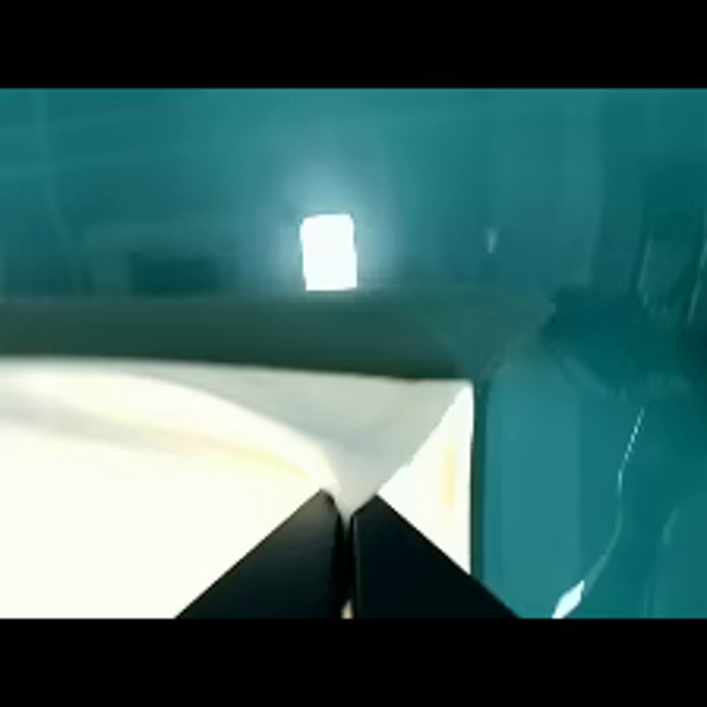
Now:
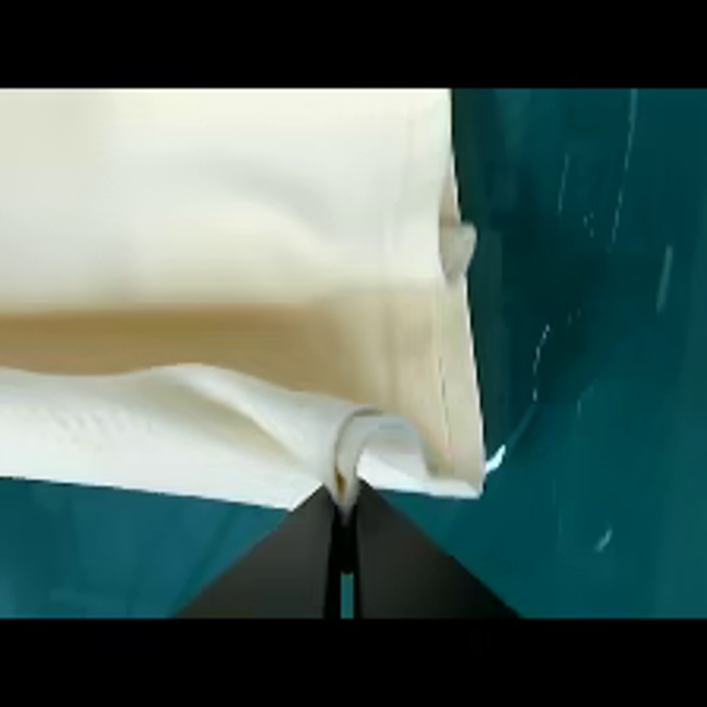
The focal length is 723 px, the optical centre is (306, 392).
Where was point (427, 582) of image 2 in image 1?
on the gripper
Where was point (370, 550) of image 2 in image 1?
on the gripper
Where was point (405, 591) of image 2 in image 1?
on the gripper
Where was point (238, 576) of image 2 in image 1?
on the gripper
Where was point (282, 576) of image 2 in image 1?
on the gripper
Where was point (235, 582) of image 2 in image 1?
on the gripper
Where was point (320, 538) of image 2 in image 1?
on the gripper
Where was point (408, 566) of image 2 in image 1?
on the gripper
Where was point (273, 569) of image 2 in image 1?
on the gripper
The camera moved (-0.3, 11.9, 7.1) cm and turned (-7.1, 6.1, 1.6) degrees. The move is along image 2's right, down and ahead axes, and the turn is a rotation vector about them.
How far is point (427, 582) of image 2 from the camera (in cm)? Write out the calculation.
Match in image 1: it moves with the camera, so can't triangulate
Depth by eye: about 11.7 cm
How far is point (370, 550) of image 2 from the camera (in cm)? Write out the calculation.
Match in image 1: it moves with the camera, so can't triangulate
Depth by eye: about 13.1 cm
